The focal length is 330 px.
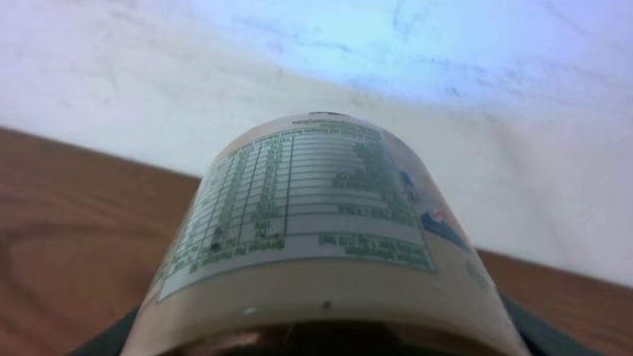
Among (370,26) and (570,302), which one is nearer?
(370,26)

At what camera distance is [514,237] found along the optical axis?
0.266 metres

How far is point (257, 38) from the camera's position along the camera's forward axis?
20.0cm

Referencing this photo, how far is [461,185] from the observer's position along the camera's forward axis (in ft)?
0.794

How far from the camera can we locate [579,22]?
15.8 cm

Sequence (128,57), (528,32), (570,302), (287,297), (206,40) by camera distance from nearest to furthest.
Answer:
(287,297), (528,32), (206,40), (128,57), (570,302)

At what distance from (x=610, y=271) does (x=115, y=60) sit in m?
0.421

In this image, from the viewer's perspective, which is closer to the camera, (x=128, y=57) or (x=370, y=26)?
(x=370, y=26)

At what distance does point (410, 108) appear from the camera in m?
0.210

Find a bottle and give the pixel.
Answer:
[308, 238]

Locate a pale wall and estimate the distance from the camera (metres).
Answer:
(450,116), 0.207 metres

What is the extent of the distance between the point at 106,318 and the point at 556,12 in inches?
11.89

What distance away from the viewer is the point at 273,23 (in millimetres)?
192

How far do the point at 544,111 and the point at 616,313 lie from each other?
0.189 m

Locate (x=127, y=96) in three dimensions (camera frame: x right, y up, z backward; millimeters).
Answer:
(-149, 64, -255)

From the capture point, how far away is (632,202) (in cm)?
21.9

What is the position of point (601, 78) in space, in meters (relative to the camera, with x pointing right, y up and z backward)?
(0.151, 0.053, -0.172)

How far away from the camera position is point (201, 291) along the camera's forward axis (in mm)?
58

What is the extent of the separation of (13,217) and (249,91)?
20.1cm
